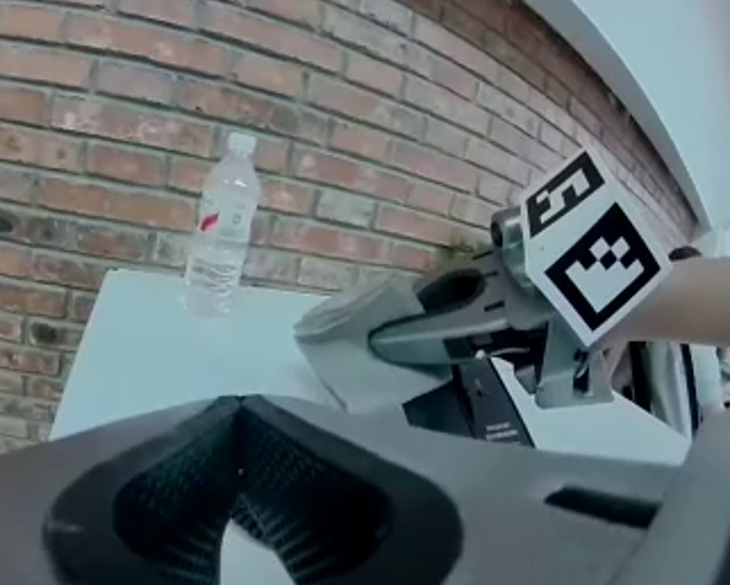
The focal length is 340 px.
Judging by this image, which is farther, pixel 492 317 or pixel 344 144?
pixel 344 144

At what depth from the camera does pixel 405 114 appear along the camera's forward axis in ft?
1.92

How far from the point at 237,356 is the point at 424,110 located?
533 mm

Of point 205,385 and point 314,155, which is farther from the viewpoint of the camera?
point 314,155

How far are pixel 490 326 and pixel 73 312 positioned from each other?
541 millimetres

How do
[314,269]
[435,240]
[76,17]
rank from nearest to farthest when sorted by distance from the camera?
[76,17] → [314,269] → [435,240]

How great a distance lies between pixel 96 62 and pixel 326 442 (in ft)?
1.68

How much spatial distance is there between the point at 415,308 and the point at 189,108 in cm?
39.6

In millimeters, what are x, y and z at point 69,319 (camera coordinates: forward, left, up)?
(401, 442, -62)

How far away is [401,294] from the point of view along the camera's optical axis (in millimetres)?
262

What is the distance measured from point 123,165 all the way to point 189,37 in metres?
0.21

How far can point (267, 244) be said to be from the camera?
1.752ft

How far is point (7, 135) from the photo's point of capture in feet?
0.84

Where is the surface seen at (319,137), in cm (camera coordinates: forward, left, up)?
(51.2, 6.1, 24.4)

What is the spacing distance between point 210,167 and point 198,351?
27.4 centimetres

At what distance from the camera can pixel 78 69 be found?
0.28m

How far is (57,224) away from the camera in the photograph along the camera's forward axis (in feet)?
1.12

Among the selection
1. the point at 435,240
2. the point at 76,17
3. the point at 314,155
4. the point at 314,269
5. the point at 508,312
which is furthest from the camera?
the point at 435,240

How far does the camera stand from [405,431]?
99 mm

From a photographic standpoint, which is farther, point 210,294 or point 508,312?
point 210,294

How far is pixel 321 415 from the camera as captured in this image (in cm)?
10.5

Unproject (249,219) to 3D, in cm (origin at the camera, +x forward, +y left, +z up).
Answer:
(37.2, 12.9, 8.3)

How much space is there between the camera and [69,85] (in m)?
0.28
